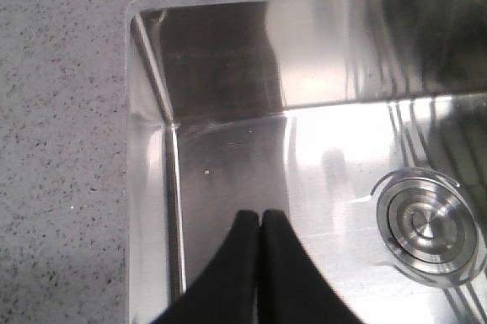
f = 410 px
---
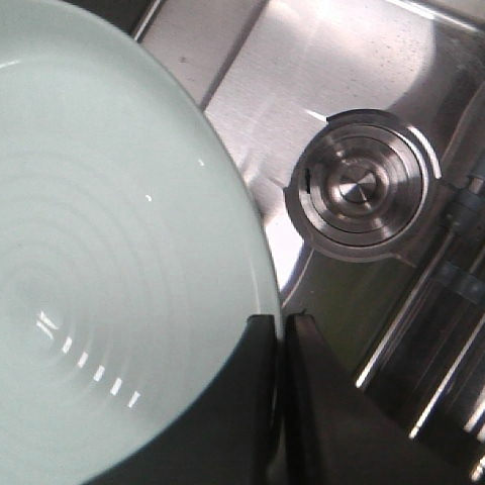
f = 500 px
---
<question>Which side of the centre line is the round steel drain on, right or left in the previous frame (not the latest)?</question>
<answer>right</answer>
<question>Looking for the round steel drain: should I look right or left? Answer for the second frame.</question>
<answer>right</answer>
